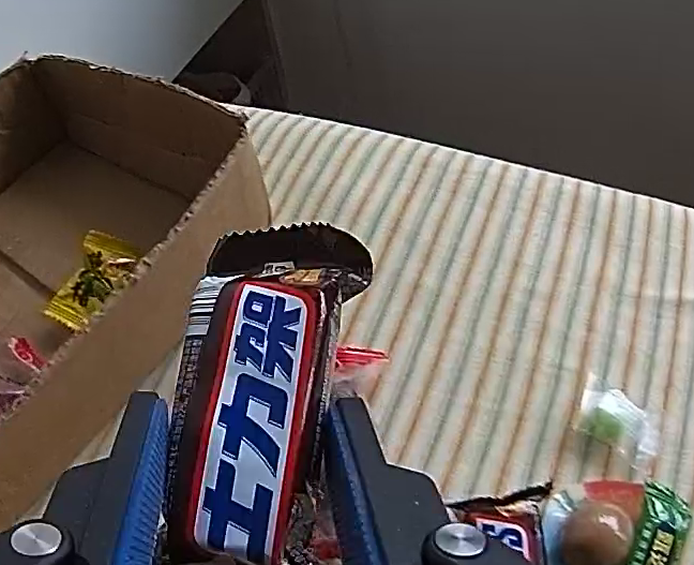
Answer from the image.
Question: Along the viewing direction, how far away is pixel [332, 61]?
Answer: 77.5 cm, roughly.

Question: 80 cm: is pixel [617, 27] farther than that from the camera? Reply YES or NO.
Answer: NO.

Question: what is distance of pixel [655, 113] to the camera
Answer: The camera is 64.6 cm from pixel [655, 113].

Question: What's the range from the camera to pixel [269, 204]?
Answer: I'd say 31.1 cm.

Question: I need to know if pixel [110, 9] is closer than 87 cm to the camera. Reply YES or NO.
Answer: YES.

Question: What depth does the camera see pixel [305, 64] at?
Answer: Close to 79.7 cm.

